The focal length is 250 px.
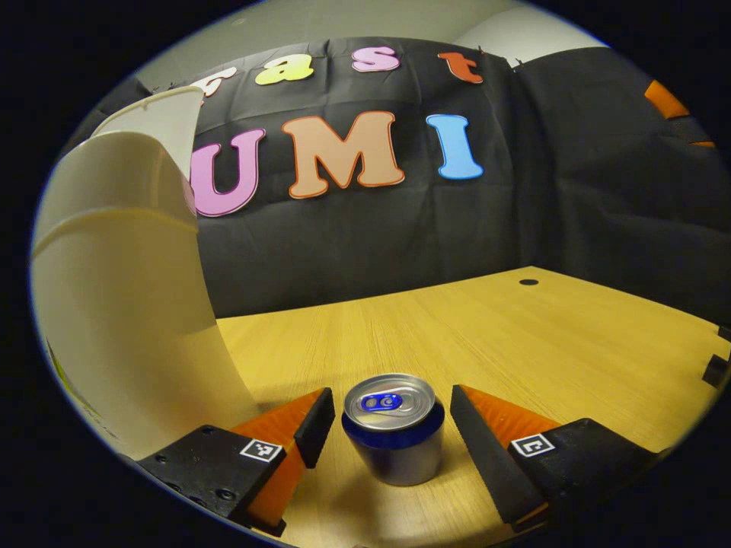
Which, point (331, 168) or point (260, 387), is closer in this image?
point (260, 387)

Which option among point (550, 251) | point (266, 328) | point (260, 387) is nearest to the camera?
point (260, 387)

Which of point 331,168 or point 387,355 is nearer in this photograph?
point 387,355

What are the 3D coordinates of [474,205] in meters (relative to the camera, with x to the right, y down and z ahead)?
(0.319, -0.234, 0.638)

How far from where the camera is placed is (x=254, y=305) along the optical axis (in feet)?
2.042

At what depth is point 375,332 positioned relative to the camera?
15.98 inches

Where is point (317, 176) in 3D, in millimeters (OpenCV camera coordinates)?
(-131, -286, 574)

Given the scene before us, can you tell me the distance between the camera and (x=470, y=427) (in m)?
0.090

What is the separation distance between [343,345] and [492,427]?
0.318 metres

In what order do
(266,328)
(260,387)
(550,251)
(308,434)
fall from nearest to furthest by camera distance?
(308,434), (260,387), (266,328), (550,251)

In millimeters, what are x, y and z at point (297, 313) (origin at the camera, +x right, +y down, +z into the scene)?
(-164, 107, 551)

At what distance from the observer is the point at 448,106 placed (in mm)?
570

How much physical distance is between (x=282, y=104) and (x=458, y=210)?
66.3cm

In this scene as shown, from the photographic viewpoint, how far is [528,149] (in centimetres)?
56.8

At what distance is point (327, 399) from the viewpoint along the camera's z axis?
13.3 cm

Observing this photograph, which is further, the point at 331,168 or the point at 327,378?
the point at 331,168

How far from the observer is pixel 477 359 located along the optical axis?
0.272 meters

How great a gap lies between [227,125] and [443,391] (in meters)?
0.891

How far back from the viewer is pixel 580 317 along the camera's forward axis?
0.292 metres

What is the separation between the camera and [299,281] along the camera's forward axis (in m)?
0.624

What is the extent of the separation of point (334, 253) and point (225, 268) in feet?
1.042

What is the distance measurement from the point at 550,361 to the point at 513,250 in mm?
578

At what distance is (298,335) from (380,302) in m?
0.209
